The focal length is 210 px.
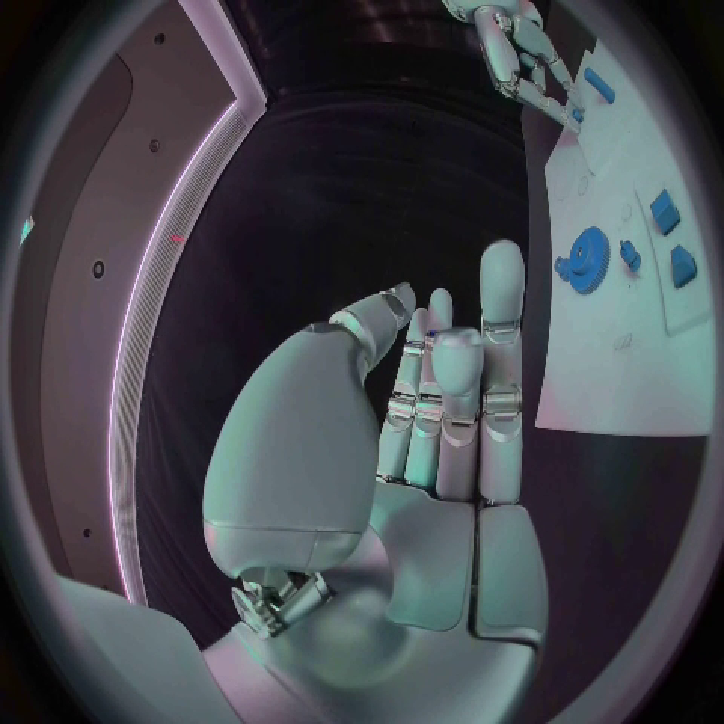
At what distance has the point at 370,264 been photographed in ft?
2.03

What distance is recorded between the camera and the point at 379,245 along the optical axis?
2.025 ft

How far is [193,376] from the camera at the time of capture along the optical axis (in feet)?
2.47

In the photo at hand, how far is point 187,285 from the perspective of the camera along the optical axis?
81.8 cm

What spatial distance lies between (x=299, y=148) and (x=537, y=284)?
103.7 centimetres

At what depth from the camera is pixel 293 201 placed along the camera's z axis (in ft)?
2.32

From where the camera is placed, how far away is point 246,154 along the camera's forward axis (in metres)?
0.82

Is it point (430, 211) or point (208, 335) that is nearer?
point (430, 211)

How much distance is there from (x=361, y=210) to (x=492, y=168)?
0.53m

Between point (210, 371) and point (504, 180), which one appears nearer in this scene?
point (504, 180)

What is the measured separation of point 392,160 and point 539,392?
78.5cm

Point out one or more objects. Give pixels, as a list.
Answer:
- gear (585, 254)

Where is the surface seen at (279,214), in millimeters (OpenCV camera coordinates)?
(-347, -488, 716)

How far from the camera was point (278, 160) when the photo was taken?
753mm

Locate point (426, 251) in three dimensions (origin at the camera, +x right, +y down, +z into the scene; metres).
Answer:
(0.189, -0.280, 0.584)

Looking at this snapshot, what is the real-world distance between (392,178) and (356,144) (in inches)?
9.58

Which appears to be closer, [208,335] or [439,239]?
[439,239]

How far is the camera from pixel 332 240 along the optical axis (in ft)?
2.14
